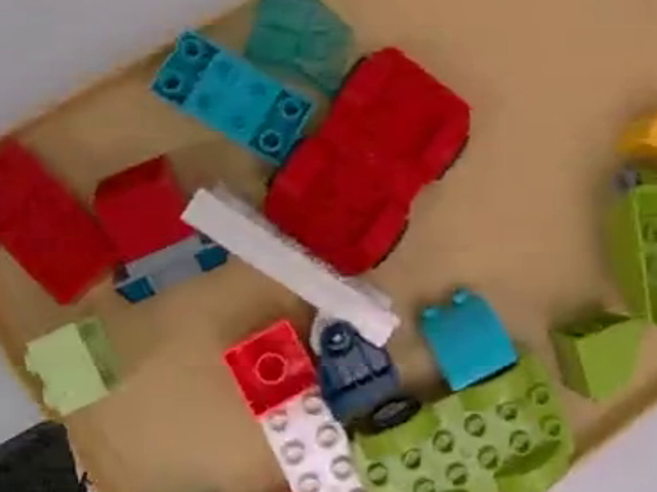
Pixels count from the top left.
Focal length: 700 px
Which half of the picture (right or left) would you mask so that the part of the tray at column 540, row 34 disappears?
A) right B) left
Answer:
A
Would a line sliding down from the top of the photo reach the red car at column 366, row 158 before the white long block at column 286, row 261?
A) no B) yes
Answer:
B
